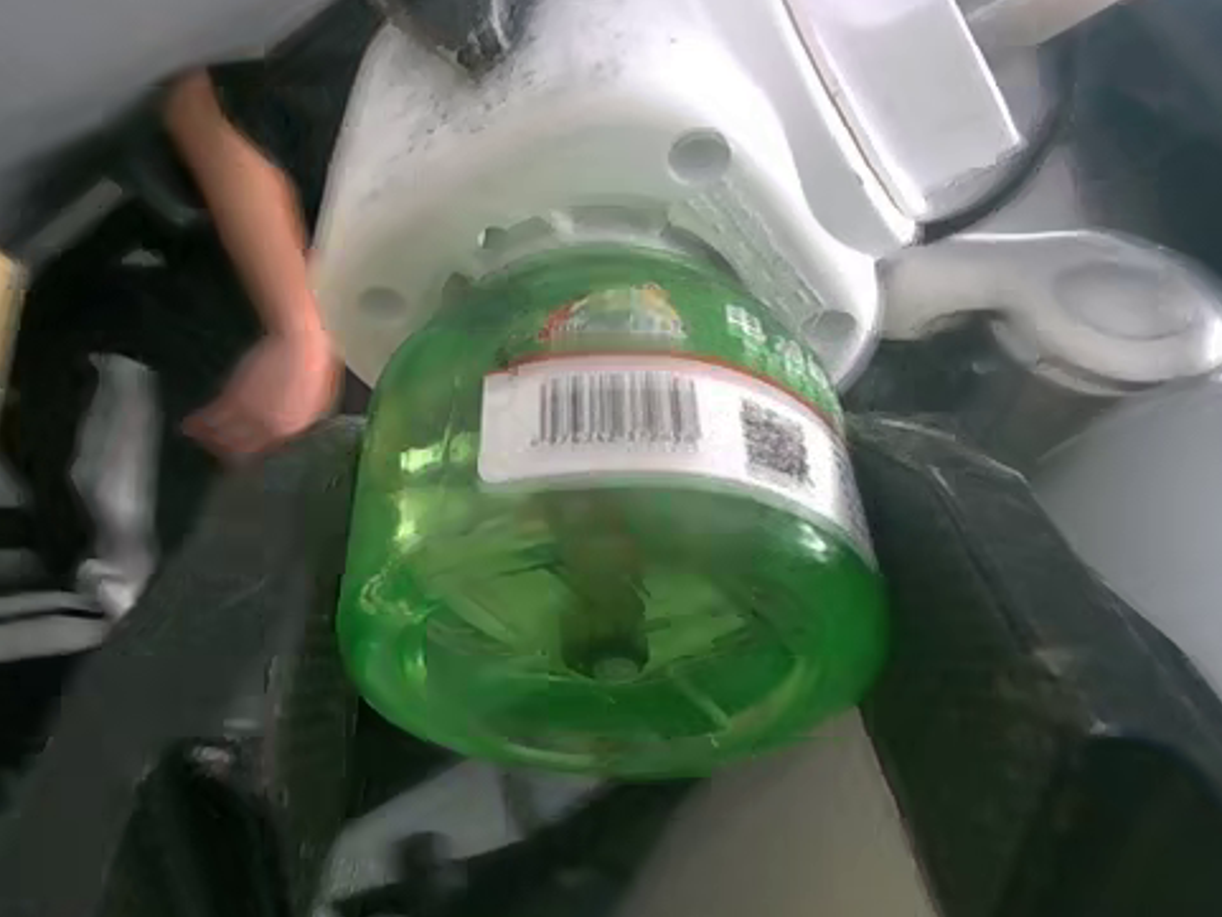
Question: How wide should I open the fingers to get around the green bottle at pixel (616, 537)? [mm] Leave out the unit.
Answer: 39

